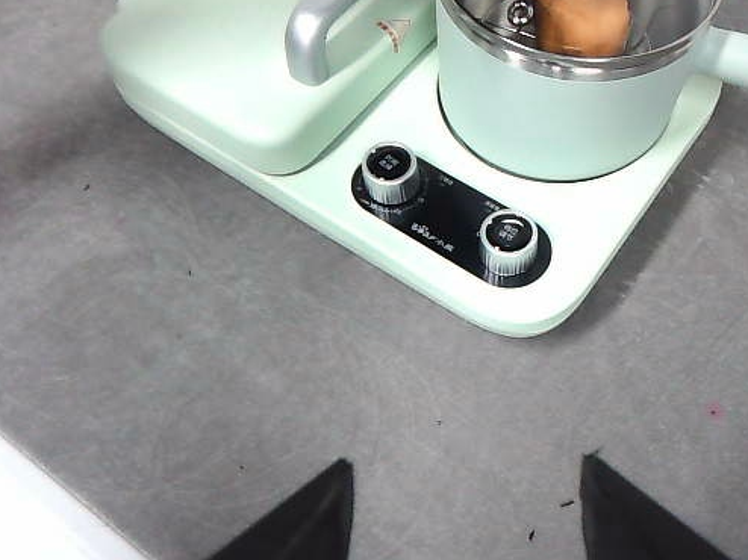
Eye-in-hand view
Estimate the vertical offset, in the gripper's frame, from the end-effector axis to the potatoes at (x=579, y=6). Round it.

9cm up

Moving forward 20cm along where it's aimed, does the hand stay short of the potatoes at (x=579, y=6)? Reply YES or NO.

YES

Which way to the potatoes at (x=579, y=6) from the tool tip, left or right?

Right

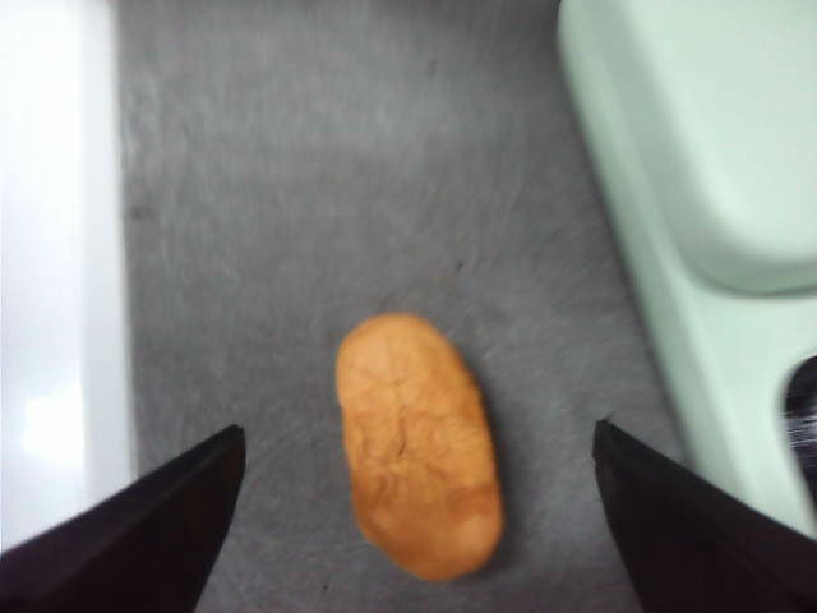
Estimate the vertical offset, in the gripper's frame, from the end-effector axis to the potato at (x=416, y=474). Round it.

5cm down

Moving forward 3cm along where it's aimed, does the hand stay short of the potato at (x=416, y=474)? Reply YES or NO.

YES

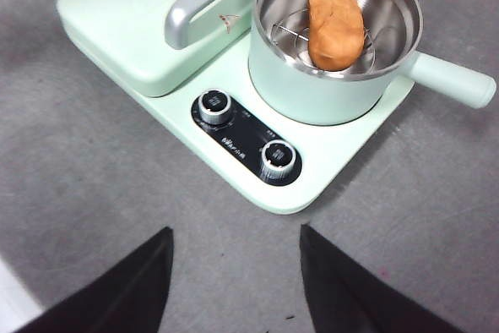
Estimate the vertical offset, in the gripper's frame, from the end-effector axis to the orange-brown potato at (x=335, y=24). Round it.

5cm up

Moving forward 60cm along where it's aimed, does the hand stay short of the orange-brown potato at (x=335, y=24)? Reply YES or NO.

NO

